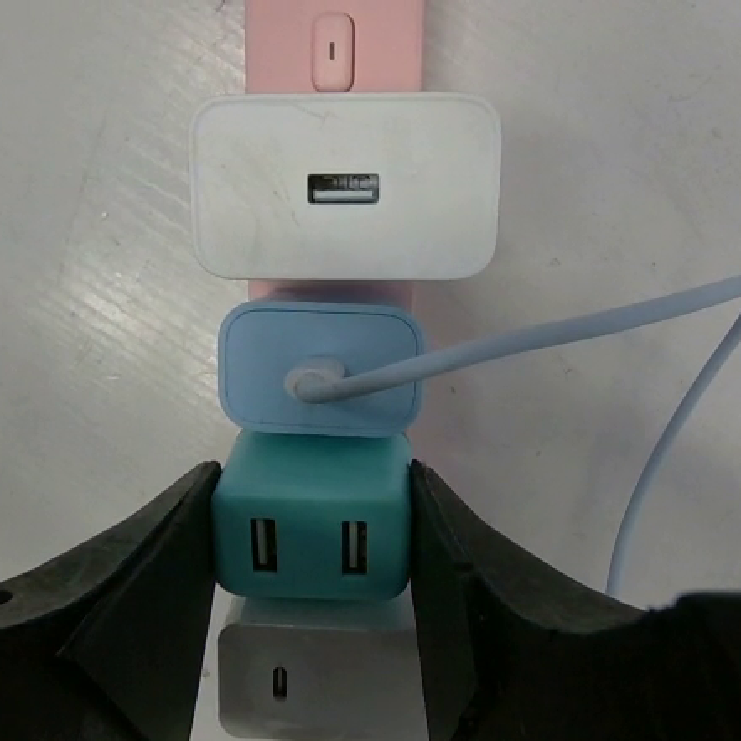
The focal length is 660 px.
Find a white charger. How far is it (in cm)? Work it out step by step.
Location: (349, 185)
Edges: (191, 186), (498, 186)
Apparent span = 498 − 191 = 307 px
True span ≈ 5.3 cm
Distance from the camera = focal length × true span ÷ apparent span = 660 × 5.3 ÷ 307 = 11.4 cm
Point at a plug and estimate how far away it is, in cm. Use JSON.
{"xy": [317, 383], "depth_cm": 13.1}
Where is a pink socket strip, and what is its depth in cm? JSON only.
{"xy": [332, 42], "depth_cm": 15.8}
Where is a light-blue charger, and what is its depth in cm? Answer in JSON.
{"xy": [357, 344], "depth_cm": 13.1}
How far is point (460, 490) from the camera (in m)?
0.211
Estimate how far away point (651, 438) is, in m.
0.205
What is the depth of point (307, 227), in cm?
11.5
